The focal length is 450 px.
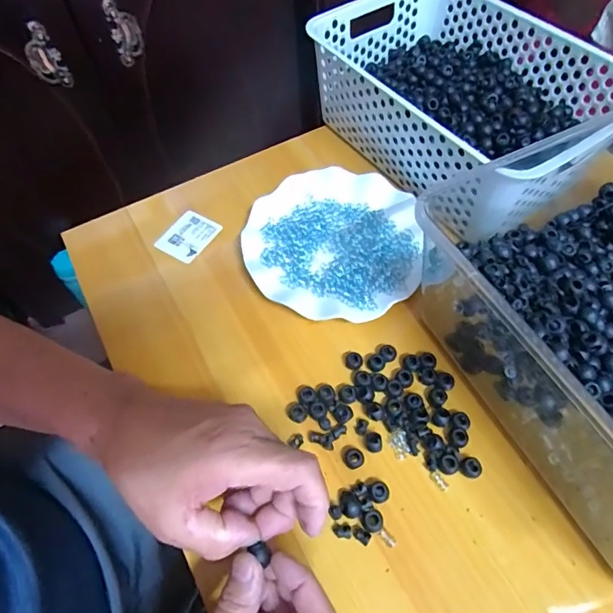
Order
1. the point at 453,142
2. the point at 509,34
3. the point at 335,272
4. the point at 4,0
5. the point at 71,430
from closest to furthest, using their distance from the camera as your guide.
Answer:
the point at 71,430
the point at 453,142
the point at 335,272
the point at 509,34
the point at 4,0

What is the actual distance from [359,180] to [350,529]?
1.125ft

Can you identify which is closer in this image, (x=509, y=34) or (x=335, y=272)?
(x=335, y=272)

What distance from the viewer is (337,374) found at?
0.394 metres

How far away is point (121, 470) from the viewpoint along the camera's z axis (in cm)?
24.7

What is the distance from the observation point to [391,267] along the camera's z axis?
0.424 m

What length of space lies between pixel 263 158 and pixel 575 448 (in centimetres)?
44.1

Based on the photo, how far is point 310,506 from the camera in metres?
0.250

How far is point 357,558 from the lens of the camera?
0.319m

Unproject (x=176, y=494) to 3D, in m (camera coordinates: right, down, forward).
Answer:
(-0.071, 0.102, 0.243)

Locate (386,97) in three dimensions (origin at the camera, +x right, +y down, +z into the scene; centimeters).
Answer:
(7.6, -19.9, 42.8)

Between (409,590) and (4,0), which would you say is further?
(4,0)

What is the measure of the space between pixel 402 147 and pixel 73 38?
49.7 centimetres

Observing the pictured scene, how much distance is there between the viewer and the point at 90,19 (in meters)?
0.608

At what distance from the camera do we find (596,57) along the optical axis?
0.444 metres

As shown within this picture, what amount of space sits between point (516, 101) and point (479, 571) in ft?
1.459

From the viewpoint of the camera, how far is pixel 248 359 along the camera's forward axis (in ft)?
1.363

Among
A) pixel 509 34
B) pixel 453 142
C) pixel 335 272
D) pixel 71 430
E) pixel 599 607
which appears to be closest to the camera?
pixel 71 430

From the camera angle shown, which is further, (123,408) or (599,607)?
(599,607)

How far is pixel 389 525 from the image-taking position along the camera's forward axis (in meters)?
0.329

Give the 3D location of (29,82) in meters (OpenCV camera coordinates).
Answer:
(-0.395, -0.320, 0.639)

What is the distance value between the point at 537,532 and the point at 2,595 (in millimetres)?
352

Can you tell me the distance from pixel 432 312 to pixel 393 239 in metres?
0.088
